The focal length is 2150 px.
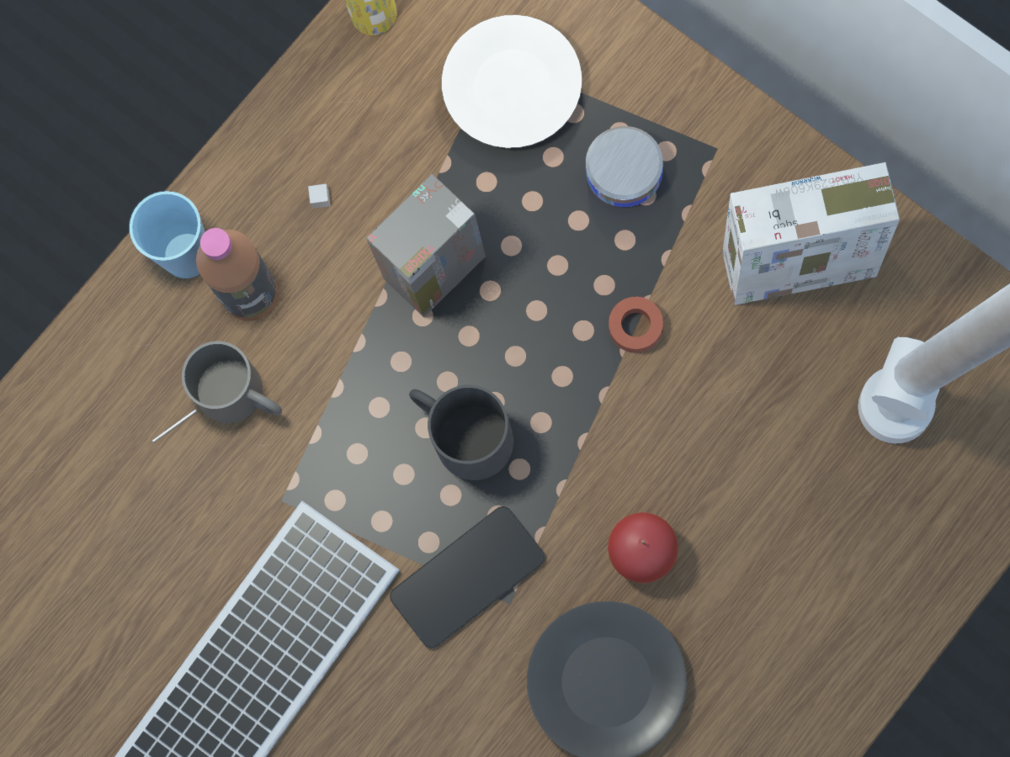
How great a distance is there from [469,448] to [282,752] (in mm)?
379

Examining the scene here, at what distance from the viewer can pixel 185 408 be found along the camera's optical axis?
2360 millimetres

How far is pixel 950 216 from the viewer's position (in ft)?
8.62

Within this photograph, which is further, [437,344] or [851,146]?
[851,146]

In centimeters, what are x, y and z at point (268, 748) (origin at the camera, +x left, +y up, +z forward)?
(24.8, -38.9, 226.0)

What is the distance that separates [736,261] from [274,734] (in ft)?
2.28

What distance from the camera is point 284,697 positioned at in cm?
227.0

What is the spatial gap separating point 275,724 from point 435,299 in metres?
0.49

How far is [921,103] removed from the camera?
7.850 feet

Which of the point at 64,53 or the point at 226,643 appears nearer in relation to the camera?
the point at 226,643

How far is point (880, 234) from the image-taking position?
85.69 inches

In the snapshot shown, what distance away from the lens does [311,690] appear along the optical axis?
227.4 centimetres

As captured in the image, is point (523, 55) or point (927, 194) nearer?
point (523, 55)

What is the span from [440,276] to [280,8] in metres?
1.25

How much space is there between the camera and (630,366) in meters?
2.34

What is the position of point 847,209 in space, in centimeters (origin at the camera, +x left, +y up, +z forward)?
(-34.2, 16.8, 214.0)

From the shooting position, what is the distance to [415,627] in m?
2.28

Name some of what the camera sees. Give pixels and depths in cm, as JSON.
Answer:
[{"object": "cup", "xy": [168, 232], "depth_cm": 238.2}, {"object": "can", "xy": [624, 166], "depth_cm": 235.4}]
